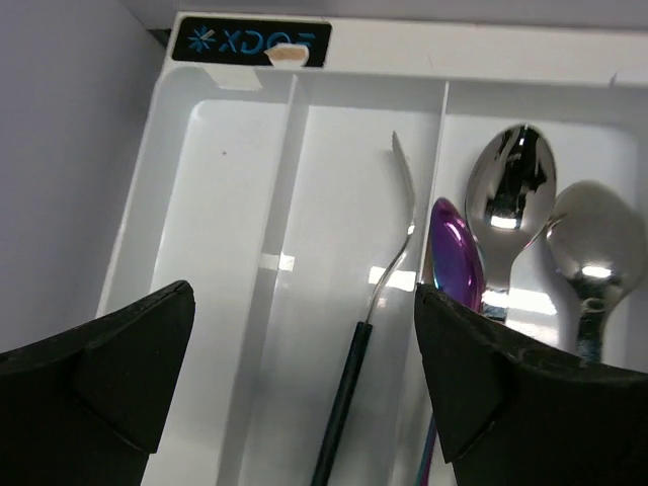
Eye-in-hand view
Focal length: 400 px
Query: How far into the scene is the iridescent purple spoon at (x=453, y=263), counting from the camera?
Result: 195 millimeters
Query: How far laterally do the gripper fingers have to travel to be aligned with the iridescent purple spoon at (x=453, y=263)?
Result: Right 72 millimeters
